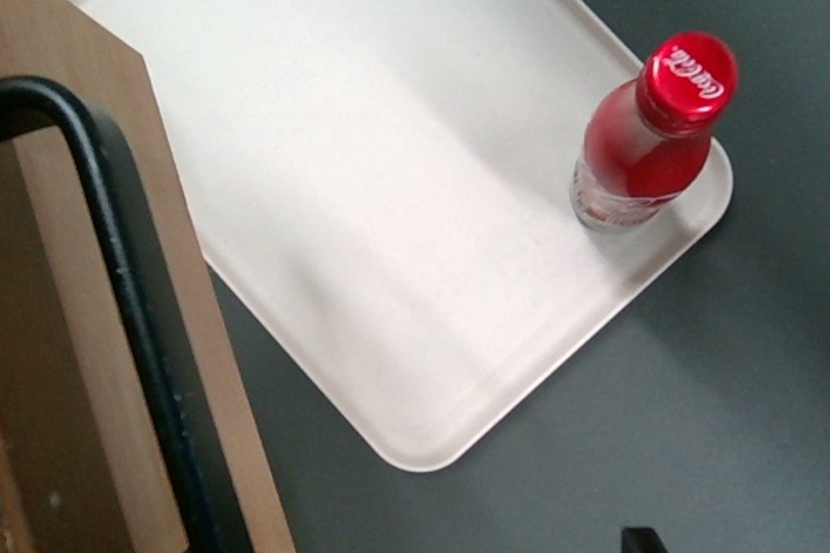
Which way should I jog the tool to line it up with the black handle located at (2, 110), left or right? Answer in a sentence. The side of the gripper that the black handle located at (2, 110) is on is the left.
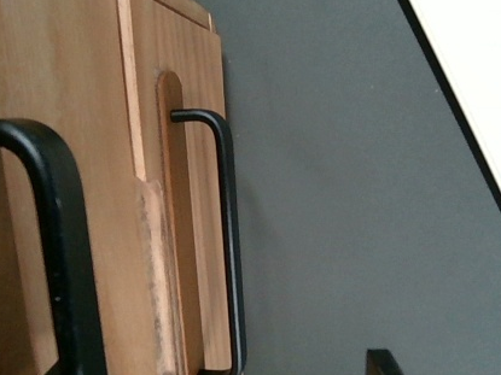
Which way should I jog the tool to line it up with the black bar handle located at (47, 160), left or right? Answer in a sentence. The side of the gripper that the black bar handle located at (47, 160) is on is the left.
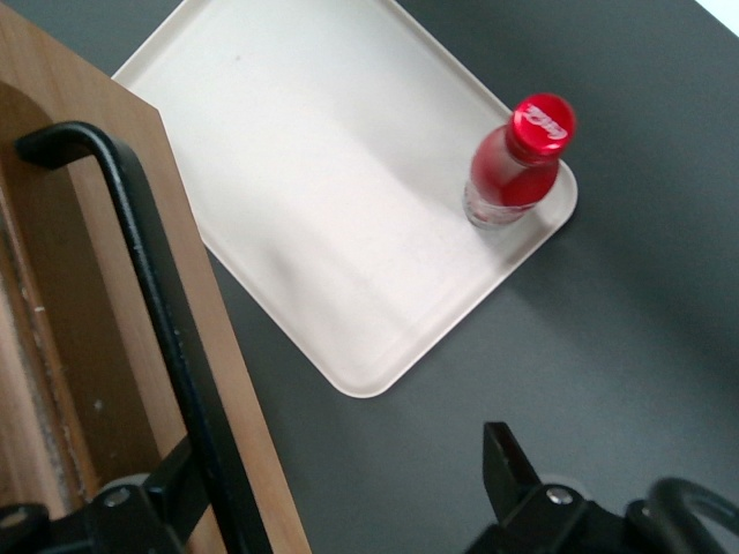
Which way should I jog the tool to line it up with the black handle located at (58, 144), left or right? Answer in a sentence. The side of the gripper that the black handle located at (58, 144) is on is the left.
